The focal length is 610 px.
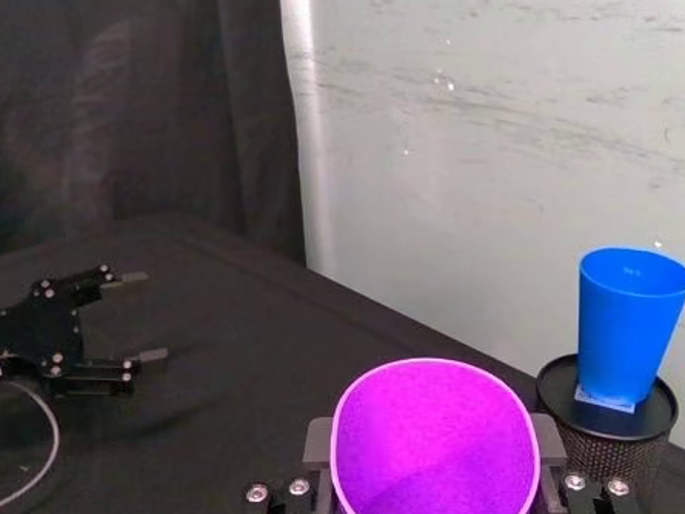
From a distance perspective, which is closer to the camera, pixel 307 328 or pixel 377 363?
pixel 377 363

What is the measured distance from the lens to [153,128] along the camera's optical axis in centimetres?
88.9

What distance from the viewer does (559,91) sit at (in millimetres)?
712

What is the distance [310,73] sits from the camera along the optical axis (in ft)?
3.505

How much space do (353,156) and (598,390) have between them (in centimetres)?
74.7

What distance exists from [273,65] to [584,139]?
1.659 ft

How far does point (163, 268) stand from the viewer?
76.5 centimetres

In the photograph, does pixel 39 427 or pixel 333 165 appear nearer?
pixel 39 427

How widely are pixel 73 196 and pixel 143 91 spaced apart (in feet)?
0.595

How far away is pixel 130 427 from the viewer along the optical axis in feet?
1.654

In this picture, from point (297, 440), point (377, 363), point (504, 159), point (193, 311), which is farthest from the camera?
point (504, 159)

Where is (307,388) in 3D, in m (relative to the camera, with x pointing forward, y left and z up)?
(0.541, 0.030, -0.116)

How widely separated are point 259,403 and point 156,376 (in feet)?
0.354

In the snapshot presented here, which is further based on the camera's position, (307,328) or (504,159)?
(504,159)

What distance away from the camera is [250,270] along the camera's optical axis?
2.469ft

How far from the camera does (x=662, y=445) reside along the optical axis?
13.44 inches

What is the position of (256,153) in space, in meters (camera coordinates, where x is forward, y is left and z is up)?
(0.995, 0.138, 0.169)

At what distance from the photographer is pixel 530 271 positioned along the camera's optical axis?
83.4 cm

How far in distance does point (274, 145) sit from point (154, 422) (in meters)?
0.601

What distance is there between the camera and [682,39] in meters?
0.587

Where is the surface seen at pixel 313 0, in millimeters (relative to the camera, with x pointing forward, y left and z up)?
(1003, 48, 427)

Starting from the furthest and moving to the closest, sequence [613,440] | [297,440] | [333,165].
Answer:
[333,165]
[297,440]
[613,440]

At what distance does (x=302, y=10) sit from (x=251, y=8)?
0.456 ft
